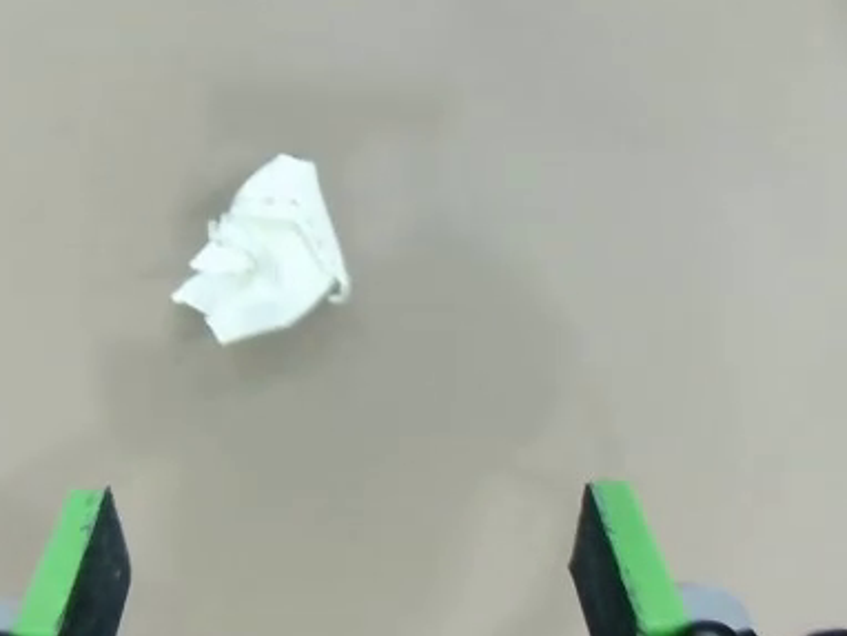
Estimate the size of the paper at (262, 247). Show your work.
Actual span ≈ 4.9 cm
Endpoints: (191, 270), (331, 227)
Apparent span = √((331 − 191)² + (270 − 227)²) = 146 px
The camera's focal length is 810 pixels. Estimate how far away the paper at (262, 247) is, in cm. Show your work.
Depth = focal length × actual span ÷ apparent span = 810 × 4.9 ÷ 146 = 27.2 cm
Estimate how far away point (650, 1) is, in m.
0.275
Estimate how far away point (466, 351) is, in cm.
27.7
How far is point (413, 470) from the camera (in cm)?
27.8
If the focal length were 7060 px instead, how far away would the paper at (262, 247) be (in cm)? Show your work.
Depth = focal length × actual span ÷ apparent span = 7060 × 4.9 ÷ 146 = 236.9 cm
